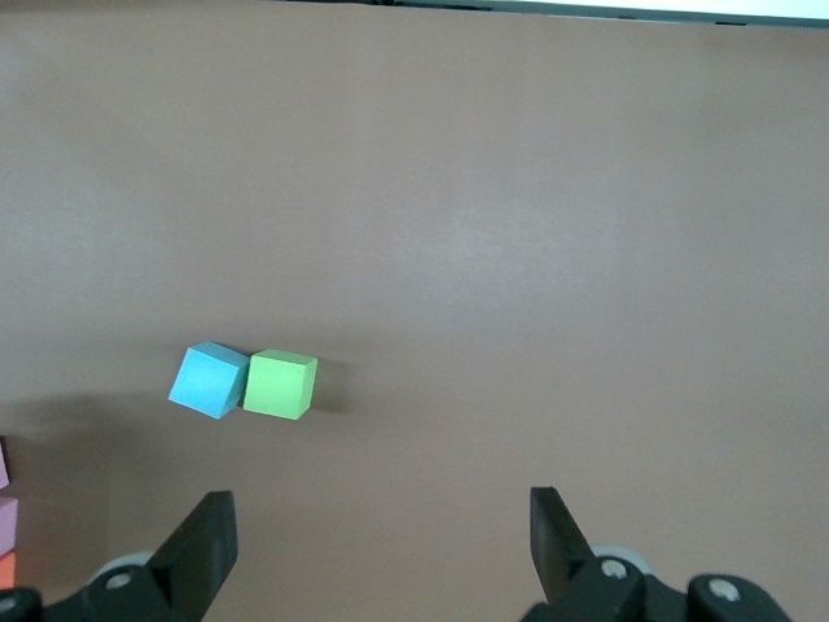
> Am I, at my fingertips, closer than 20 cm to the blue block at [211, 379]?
No
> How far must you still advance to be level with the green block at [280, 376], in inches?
Around 14.5 in
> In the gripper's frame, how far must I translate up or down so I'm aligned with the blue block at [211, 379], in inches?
Down 2.1 in
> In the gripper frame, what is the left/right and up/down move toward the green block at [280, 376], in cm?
Left 13.2 cm, then down 5.1 cm
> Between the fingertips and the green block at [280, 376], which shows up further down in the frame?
The fingertips
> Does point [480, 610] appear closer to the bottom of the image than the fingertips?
Yes
